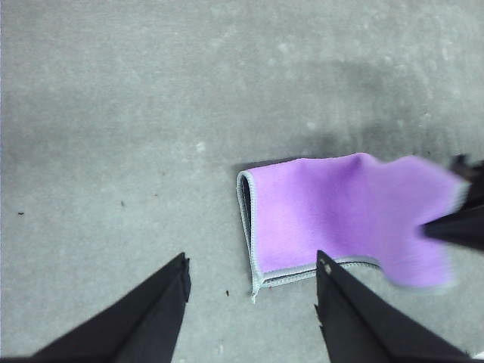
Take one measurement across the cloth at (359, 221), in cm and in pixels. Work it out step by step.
Actual span ≈ 16.6 cm
Edge pixels: (243, 227), (439, 217)
Span in the image = sqrt((439 - 243)^2 + (227 - 217)^2) = 196 px
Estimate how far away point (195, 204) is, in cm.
32.0
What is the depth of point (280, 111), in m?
0.37
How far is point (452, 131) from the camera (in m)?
0.46
